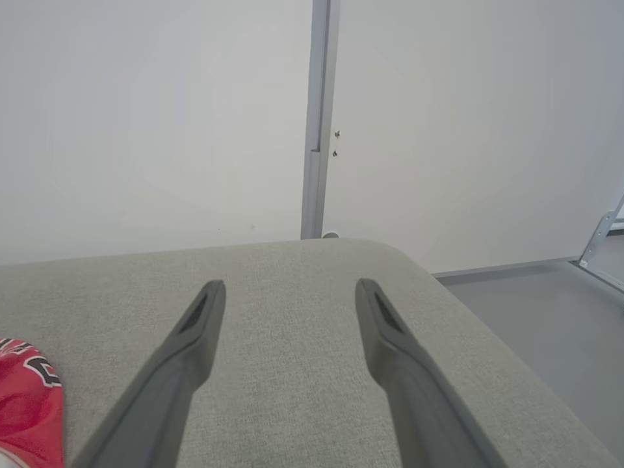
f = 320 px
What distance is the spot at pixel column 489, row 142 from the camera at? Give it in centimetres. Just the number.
84.1

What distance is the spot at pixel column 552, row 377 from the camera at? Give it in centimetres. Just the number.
90.5

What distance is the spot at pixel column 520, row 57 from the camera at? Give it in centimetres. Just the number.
75.5

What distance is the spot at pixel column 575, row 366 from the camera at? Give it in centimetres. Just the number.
95.0

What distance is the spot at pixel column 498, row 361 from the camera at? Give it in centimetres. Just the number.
32.2

